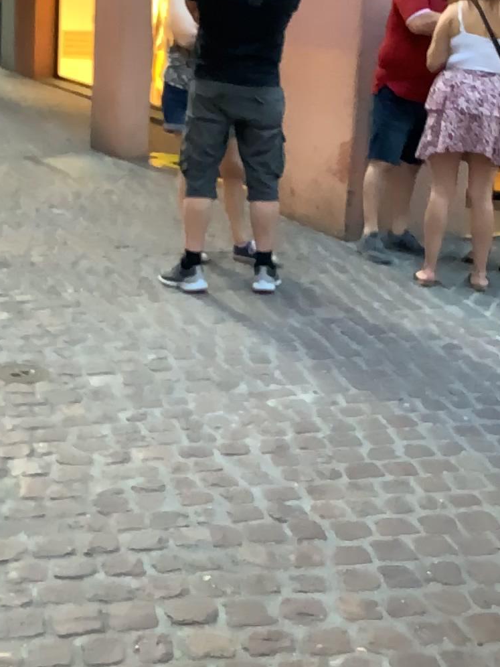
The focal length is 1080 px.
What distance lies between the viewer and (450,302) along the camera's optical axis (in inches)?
188

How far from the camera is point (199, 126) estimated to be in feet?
15.1

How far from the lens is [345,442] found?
320 cm

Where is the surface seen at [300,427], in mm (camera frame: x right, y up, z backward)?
(152, -284, -3302)

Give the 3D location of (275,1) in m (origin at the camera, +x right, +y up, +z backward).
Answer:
(0.10, 1.38, -4.39)

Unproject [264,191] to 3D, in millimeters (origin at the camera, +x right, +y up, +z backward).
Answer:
(67, 626, -4729)

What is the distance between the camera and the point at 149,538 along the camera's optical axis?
258 cm

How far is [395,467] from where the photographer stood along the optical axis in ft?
9.98

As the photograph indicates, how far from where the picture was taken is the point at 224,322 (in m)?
4.31

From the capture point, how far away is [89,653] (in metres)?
2.13

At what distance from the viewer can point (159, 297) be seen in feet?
15.1

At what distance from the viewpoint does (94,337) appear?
159 inches
